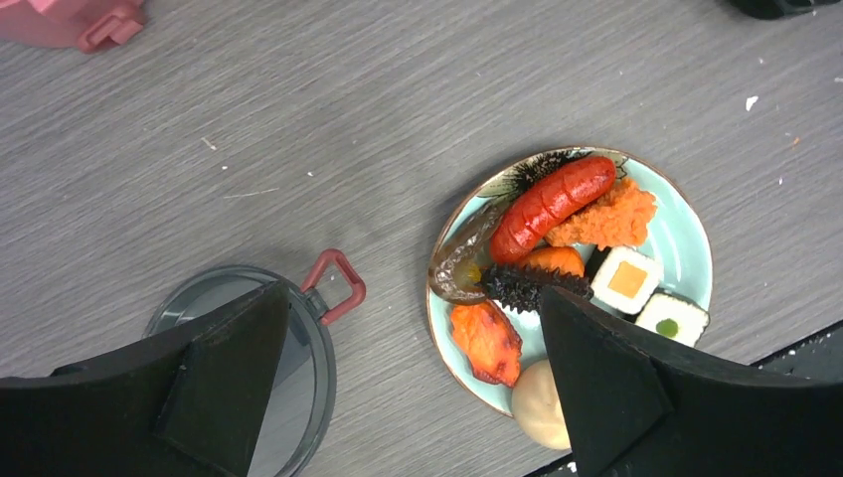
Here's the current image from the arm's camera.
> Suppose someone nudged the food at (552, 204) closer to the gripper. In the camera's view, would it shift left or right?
Left.
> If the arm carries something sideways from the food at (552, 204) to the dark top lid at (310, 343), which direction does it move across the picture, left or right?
Left.
